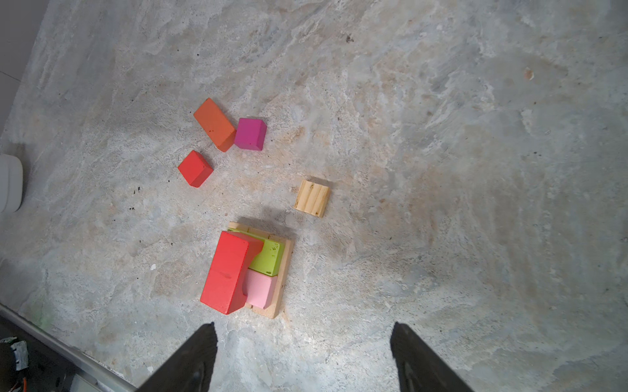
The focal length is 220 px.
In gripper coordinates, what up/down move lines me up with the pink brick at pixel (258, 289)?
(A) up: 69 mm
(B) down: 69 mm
(B)
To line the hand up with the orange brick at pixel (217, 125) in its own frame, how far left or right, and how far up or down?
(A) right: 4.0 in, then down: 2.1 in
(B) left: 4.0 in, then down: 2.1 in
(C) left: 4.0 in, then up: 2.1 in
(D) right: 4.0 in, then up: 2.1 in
(C)
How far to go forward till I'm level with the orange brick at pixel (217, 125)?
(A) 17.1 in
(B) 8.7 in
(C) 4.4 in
(B)
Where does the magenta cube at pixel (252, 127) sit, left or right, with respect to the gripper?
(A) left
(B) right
(A)
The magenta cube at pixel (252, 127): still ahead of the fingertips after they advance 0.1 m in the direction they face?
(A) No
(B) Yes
(B)
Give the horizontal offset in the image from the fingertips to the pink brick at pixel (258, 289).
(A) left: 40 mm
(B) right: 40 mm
(A)
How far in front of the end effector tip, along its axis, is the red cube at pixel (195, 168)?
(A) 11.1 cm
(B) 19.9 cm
(B)
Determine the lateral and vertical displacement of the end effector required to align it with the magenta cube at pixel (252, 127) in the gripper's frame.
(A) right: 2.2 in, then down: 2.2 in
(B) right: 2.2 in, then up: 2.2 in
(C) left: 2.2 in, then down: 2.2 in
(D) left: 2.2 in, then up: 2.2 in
(D)
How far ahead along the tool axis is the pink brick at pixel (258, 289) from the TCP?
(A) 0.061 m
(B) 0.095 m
(B)
